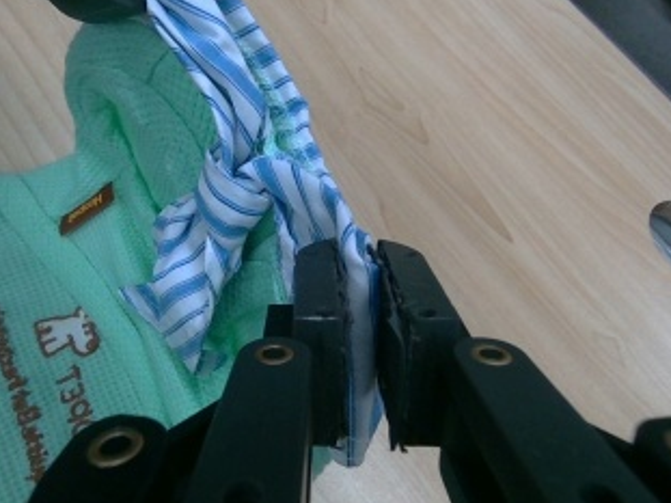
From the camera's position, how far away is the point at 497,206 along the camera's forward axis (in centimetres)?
26.2

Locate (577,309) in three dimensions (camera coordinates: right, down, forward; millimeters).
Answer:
(126, 30, 249)

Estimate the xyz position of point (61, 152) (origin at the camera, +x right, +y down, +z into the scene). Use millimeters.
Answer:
(-129, -47, 215)

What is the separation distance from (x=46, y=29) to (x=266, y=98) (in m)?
0.214

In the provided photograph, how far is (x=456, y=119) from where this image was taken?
0.915ft

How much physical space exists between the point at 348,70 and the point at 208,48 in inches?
7.82

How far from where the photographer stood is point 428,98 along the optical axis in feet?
0.919

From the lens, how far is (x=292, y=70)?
0.869 ft

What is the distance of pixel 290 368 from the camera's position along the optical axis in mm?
65

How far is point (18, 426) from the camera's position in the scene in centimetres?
16.9

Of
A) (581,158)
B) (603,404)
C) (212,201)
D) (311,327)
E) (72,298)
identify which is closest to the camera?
(311,327)

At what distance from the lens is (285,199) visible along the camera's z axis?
9.3 centimetres

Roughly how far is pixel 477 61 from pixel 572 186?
0.099 meters

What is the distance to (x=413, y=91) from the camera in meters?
0.279

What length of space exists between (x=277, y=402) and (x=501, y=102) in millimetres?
281

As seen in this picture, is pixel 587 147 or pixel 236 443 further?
pixel 587 147

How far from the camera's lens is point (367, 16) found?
0.295 m

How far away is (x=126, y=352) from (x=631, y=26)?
142.0cm

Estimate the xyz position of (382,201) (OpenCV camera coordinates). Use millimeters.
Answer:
(24, -26, 246)

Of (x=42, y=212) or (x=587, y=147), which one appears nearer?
(x=42, y=212)

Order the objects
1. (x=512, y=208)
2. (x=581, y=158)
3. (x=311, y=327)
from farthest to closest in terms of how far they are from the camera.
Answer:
1. (x=581, y=158)
2. (x=512, y=208)
3. (x=311, y=327)

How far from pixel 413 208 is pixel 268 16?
0.145 m

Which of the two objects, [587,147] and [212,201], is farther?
[587,147]
